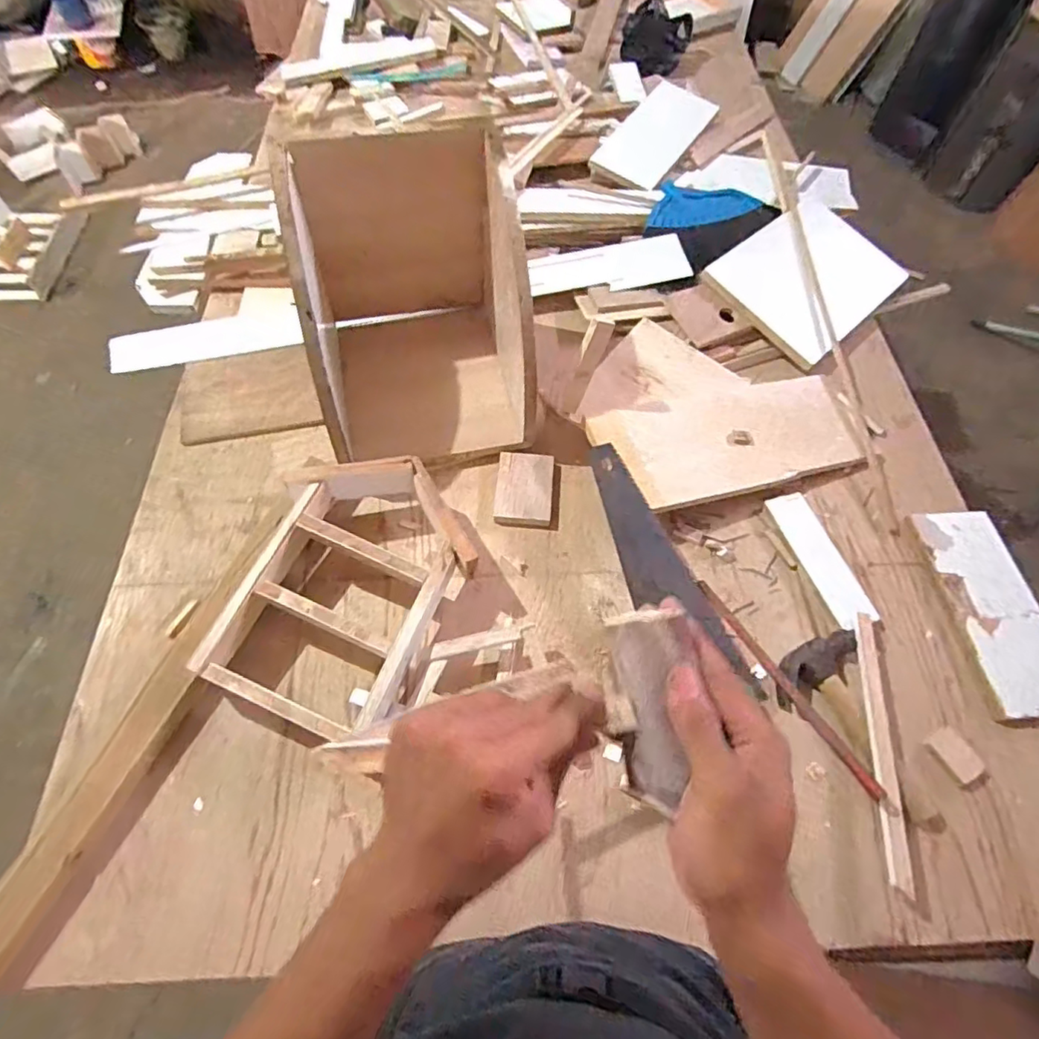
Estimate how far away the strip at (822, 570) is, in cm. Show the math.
Endpoints: (772, 499), (855, 628)
Real size: about 21.3 cm
Apparent size = sqrt((855 - 772)^2 + (628 - 499)^2) = 153 px
Focal length: about 580 px
Depth = focal length * real size / apparent size = 580 * 21.3 / 153 = 80.7 cm
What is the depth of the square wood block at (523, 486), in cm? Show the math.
Endpoints: (522, 452), (522, 527)
Real size: about 11.0 cm
Apparent size = 527 - 452 = 75 px
Depth = focal length * real size / apparent size = 580 * 11.0 / 75 = 85.1 cm
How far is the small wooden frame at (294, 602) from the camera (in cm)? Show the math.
Endpoints: (421, 464), (270, 715)
Real size: about 36.9 cm
Apparent size = sqrt((421 - 270)^2 + (715 - 464)^2) = 293 px
Depth = focal length * real size / apparent size = 580 * 36.9 / 293 = 73.0 cm
